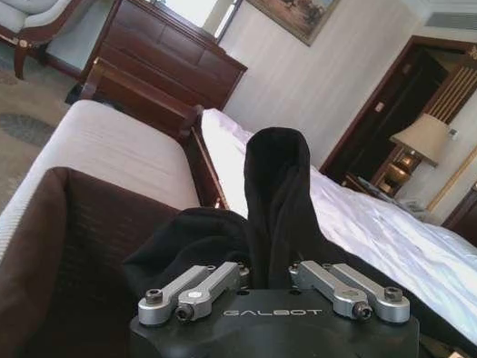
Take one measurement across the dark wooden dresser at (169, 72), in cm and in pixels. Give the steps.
True size ≈ 111.9 cm
Edge pixels: (97, 41), (227, 98)
Size in pixels = √((227 - 97)² + (98 - 41)²) = 142 px
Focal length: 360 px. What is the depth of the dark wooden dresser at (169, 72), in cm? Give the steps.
Depth = focal length · true size / size in pixels = 360 · 111.9 / 142 = 283.7 cm
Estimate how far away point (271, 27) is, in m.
3.49
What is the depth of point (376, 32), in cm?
377.6
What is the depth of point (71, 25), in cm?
258.4
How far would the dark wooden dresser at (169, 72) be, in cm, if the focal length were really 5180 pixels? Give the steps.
Depth = focal length · true size / size in pixels = 5180 · 111.9 / 142 = 4082.0 cm
